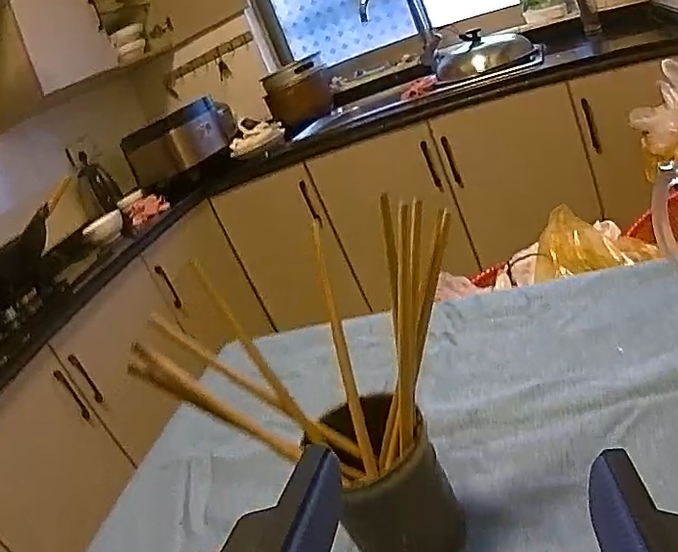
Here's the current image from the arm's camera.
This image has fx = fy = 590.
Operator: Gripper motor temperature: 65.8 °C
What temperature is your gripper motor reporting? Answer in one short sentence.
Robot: The gripper motor is at 65.8 °C.
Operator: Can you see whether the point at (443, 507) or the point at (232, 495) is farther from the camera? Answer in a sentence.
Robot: Out of the point at (443, 507) and the point at (232, 495), the one further from the camera is the point at (232, 495).
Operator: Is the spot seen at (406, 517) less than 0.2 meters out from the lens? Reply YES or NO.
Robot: NO.
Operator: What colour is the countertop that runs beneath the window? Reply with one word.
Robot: Black
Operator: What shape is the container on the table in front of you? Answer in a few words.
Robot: Cylindrical with an open top
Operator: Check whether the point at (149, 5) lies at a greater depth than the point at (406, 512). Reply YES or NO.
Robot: YES.
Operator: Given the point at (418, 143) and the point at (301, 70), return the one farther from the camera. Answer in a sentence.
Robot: From the camera's viewpoint, the farther of the point at (418, 143) and the point at (301, 70) is the point at (301, 70).
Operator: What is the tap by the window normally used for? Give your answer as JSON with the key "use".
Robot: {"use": "supplying water"}
